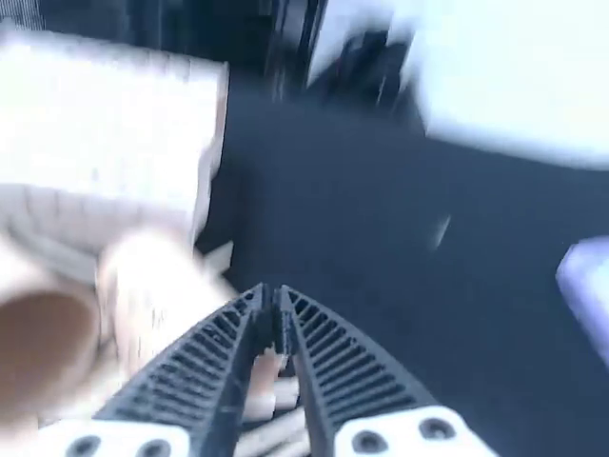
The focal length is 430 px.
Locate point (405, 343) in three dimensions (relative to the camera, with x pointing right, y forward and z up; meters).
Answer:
(0.072, 0.294, -0.081)

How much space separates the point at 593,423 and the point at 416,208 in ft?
0.647

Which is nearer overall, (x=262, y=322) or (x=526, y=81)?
(x=262, y=322)

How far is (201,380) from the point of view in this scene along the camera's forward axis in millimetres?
89

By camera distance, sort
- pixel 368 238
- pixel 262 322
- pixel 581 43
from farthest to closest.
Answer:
pixel 581 43 > pixel 368 238 > pixel 262 322

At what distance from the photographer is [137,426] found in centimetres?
7.6

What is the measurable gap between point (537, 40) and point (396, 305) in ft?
2.654

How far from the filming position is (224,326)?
0.110 meters

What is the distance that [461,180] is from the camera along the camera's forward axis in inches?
16.50

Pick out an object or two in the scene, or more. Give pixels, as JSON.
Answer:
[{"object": "cup", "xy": [153, 287]}, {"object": "basket", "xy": [106, 143]}]

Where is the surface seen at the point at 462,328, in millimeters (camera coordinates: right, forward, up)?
(116, 308, -75)

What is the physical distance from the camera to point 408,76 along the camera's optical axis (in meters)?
1.036

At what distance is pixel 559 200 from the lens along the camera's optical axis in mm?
427

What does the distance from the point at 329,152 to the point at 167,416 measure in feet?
1.144

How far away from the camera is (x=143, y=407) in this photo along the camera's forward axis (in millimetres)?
82

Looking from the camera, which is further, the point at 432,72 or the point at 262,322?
the point at 432,72

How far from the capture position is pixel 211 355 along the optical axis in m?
0.096
